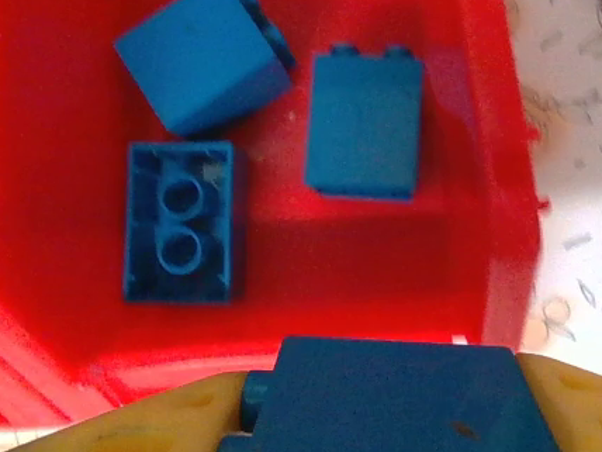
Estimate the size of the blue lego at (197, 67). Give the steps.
Real span: about 4.3 cm
Edge pixels: (147, 101), (268, 20)
Span in the image = sqrt((268 - 147)^2 + (101 - 20)^2) = 146 px
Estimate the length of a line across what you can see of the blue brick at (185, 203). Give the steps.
Real span: about 4.7 cm
Edge pixels: (182, 301), (187, 144)
Span in the image = sqrt((187 - 182)^2 + (301 - 144)^2) = 157 px
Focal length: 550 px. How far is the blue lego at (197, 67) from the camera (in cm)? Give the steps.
Depth = focal length * real span / span in the image = 550 * 4.3 / 146 = 16.2 cm
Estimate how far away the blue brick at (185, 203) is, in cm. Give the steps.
Depth = focal length * real span / span in the image = 550 * 4.7 / 157 = 16.5 cm
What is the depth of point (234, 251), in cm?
16.5
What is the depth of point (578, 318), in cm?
17.8
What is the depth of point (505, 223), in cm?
10.6
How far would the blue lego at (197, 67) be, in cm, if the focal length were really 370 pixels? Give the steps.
Depth = focal length * real span / span in the image = 370 * 4.3 / 146 = 10.9 cm
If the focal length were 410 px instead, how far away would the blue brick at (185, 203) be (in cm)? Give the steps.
Depth = focal length * real span / span in the image = 410 * 4.7 / 157 = 12.3 cm
